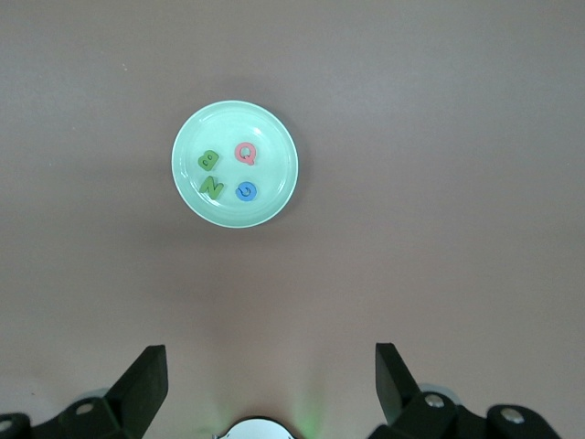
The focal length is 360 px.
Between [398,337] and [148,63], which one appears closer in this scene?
[148,63]

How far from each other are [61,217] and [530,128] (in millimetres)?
789

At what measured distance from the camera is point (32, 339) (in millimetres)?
675

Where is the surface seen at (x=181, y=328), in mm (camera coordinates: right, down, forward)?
(-212, 202, 659)

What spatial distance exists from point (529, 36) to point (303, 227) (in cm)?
44.4

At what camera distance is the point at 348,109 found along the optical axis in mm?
551

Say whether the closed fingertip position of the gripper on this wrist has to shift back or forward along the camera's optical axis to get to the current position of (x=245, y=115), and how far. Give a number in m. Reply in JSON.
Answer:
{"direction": "forward", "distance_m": 0.386}

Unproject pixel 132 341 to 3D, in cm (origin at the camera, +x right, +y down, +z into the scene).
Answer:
(-31.0, 23.0, 66.9)

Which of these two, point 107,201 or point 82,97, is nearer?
point 82,97

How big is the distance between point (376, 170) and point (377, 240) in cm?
11.9

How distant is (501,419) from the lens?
94 mm

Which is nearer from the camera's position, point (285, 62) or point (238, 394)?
point (285, 62)

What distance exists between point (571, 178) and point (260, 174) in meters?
0.506

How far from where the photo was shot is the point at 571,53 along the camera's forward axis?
0.521m

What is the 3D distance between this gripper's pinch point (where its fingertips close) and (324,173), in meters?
0.440

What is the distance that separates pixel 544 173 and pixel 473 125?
0.471 ft

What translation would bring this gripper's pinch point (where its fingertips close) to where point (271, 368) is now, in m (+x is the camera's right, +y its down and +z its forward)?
(-0.035, 0.223, 0.513)

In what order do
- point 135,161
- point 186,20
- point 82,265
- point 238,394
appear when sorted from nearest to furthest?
point 186,20
point 135,161
point 82,265
point 238,394

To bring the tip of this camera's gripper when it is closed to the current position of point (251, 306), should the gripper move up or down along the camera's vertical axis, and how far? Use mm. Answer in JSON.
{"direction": "down", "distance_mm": 96}

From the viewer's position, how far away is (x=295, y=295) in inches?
25.03

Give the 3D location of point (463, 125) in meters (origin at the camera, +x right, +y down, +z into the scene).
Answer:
(0.266, -0.149, 0.552)

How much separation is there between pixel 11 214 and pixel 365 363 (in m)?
0.690

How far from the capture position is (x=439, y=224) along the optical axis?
1.951ft

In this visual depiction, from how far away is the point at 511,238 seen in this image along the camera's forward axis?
0.598 metres

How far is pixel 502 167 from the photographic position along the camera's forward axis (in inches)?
22.32

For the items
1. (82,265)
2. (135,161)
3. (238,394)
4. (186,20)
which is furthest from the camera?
(238,394)

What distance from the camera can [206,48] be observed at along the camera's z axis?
1.748 feet
